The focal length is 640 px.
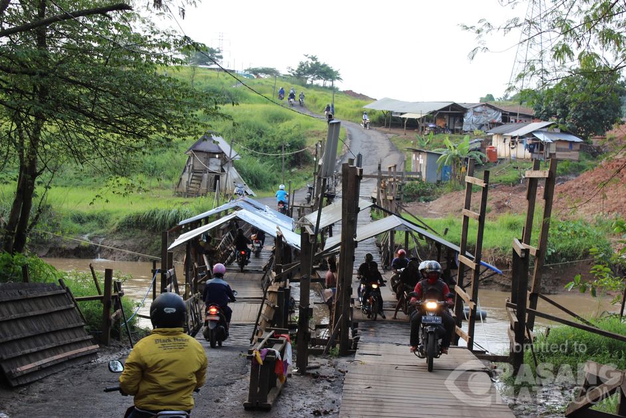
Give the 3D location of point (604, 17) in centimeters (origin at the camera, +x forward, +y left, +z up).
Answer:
(769, -353, 231)

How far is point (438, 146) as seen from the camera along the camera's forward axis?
44.2m

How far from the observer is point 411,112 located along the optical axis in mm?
50469

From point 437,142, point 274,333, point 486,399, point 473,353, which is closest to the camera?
point 486,399

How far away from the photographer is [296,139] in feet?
156

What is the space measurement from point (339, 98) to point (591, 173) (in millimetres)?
45844

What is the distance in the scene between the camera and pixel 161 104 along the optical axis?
9.52 meters

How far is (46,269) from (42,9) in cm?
477

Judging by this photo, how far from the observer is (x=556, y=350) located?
1006 cm

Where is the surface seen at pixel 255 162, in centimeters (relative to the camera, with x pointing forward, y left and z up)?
(4216, 381, 311)

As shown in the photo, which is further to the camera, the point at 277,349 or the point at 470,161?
the point at 470,161

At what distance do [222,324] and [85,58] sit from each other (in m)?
4.74

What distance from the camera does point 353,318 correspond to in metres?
12.2

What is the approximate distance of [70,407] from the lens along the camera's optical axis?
6785 mm

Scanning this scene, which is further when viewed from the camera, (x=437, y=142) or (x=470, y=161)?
(x=437, y=142)

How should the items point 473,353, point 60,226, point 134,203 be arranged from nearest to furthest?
point 473,353, point 60,226, point 134,203

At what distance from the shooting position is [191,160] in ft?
116

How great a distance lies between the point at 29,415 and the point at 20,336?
1578 mm

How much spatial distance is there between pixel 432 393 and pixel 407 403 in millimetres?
471

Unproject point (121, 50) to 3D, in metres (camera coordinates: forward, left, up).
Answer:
(9.27, 2.80, 2.30)

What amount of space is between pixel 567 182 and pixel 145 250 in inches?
828

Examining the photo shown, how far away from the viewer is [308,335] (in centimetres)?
860

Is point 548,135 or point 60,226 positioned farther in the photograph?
point 548,135
